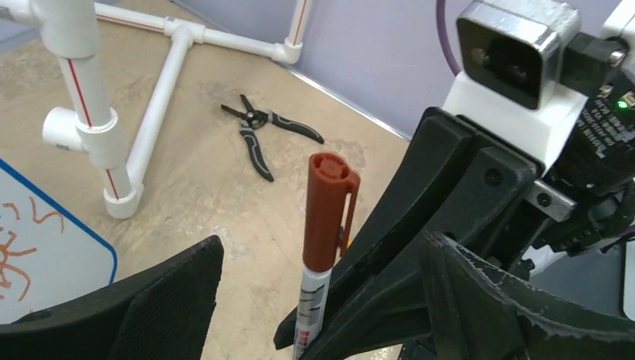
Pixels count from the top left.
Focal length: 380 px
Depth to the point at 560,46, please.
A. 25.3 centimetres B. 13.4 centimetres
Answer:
B
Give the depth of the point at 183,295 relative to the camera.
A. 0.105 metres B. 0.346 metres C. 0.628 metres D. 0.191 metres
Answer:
A
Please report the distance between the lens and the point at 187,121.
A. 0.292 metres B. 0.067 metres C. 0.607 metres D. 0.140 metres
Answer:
C
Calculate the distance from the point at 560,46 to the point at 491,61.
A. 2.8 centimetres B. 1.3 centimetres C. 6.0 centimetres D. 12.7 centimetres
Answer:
A
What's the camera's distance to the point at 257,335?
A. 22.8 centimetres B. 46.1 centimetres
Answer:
B
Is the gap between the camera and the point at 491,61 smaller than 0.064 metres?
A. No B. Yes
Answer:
A
